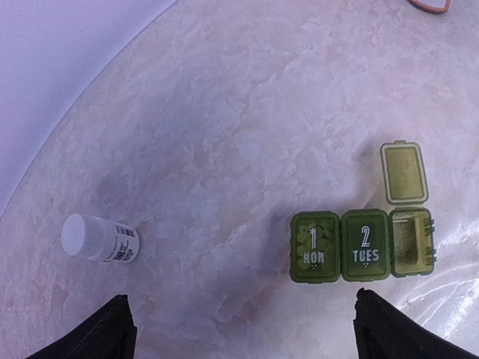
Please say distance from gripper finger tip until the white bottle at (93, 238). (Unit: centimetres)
11.7
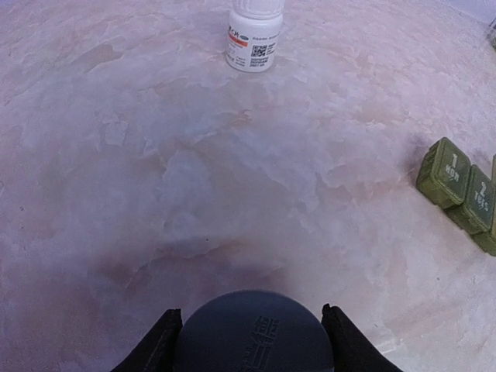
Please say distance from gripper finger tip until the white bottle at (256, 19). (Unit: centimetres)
15.0
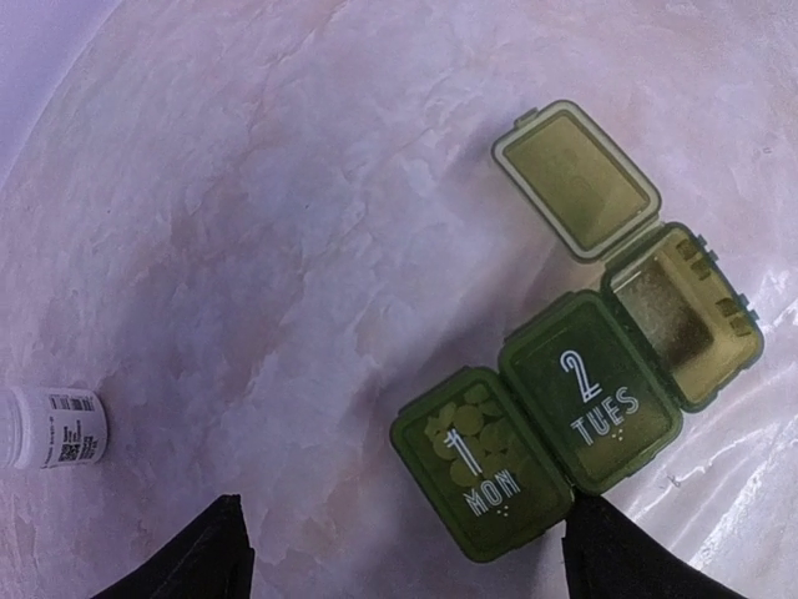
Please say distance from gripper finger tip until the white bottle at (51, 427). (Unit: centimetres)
13.3
